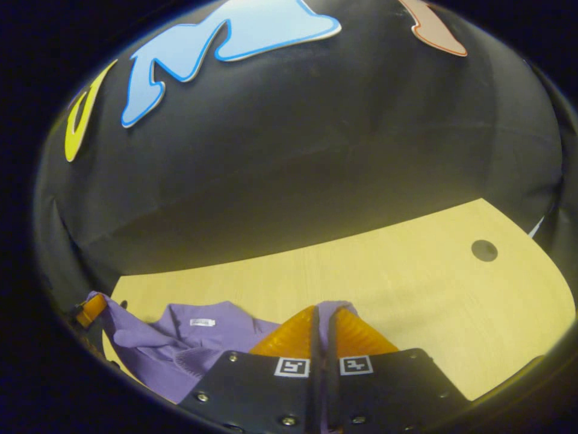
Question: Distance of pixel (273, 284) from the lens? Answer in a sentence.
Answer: Relative to the camera, pixel (273, 284) sits at a depth of 280 mm.

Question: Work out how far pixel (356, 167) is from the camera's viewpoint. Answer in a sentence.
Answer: From the viewpoint of this photo, pixel (356, 167) is 231 mm away.

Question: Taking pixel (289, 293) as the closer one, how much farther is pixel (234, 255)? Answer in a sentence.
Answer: From the camera, pixel (234, 255) is more distant than pixel (289, 293) by 85 mm.

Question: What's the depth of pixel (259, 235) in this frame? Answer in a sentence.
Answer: The distance between the camera and pixel (259, 235) comes out to 307 mm.

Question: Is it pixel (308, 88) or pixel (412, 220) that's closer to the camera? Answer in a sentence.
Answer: For pixel (308, 88) versus pixel (412, 220), closer to the camera is pixel (308, 88).

